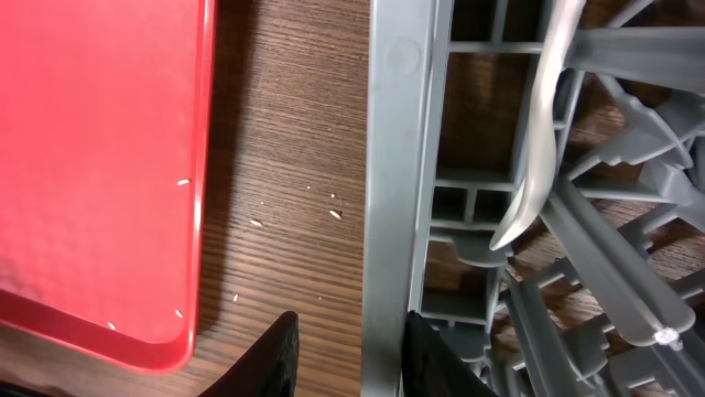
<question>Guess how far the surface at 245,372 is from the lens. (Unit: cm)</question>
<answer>6.2 cm</answer>
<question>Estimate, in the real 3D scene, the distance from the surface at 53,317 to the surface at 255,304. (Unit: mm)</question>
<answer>166 mm</answer>
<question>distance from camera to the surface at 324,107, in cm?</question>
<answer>16.2 cm</answer>
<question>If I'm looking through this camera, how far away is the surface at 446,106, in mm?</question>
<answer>149 mm</answer>
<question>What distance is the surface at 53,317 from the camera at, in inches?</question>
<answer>10.3 in</answer>
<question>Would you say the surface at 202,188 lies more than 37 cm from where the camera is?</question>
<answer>no</answer>
